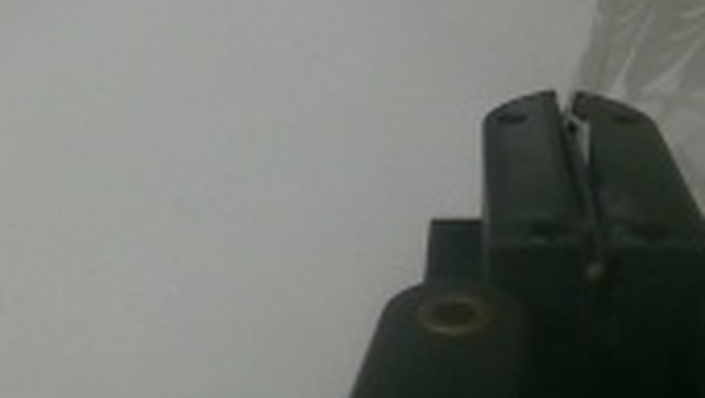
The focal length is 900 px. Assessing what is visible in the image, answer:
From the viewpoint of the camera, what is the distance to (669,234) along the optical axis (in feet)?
0.252

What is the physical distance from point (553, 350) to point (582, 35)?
0.491ft

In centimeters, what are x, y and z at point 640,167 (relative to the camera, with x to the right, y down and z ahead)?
(3.0, -0.3, 9.0)

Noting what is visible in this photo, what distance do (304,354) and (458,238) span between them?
11.0cm

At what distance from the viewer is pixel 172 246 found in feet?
0.711

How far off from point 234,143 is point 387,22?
0.159ft

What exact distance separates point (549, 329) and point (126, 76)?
0.180 meters

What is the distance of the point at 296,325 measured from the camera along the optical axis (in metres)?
0.203

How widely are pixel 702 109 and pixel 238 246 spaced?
0.111 meters

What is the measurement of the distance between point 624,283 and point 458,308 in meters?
0.015

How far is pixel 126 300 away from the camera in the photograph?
0.702 feet

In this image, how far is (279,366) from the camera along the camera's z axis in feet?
0.657

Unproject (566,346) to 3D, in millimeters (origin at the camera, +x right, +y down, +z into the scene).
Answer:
(19, 13, 80)

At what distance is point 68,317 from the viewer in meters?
0.216

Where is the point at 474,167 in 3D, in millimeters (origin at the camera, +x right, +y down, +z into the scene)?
(29, -7, 207)

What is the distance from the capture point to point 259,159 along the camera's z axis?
220 mm

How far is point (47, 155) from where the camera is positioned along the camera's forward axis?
0.766ft

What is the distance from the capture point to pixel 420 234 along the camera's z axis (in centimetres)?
20.4
